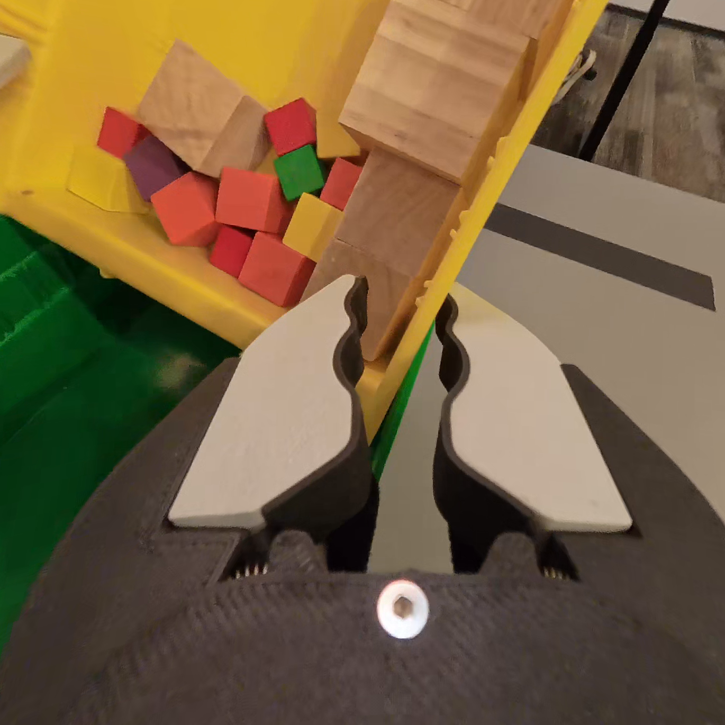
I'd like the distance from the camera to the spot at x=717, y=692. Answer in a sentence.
The depth is 1.7 inches.
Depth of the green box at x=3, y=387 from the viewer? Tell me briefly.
Somewhere near 9.6 inches.
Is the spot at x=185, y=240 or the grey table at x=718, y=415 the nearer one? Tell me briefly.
The spot at x=185, y=240, by the look of it.
